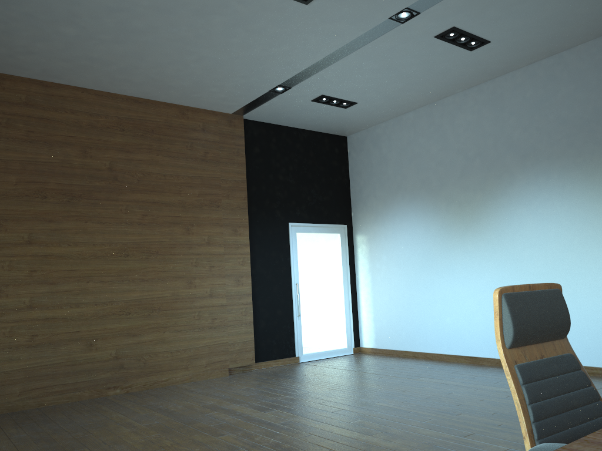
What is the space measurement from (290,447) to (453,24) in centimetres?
431

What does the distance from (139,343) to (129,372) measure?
14.1 inches

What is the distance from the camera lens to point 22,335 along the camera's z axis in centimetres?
568

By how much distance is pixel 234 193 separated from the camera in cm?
745

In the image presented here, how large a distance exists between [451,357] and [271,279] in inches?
110

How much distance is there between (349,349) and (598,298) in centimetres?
396

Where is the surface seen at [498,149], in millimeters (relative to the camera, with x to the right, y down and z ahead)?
(2539, -1290, 6705)

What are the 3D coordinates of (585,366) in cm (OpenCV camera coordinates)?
(318, 131, 581)

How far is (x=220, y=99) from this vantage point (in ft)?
22.8

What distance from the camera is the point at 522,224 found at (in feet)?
21.1

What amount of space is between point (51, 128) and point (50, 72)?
2.04ft

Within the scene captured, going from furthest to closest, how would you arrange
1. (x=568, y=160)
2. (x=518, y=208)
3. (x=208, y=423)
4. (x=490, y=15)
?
(x=518, y=208) → (x=568, y=160) → (x=490, y=15) → (x=208, y=423)

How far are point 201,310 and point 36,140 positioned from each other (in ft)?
9.41

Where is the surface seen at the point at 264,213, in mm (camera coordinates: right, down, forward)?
(-554, -544, 7849)

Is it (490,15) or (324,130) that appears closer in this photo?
(490,15)

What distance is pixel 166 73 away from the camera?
605 centimetres

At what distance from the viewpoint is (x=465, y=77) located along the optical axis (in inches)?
263

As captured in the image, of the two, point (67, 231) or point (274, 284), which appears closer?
point (67, 231)

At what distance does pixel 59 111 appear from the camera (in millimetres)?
6121

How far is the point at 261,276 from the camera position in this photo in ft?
25.3

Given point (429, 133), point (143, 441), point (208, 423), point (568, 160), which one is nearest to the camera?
point (143, 441)

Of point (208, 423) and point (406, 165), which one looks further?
point (406, 165)

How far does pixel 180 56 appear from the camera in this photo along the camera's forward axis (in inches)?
221
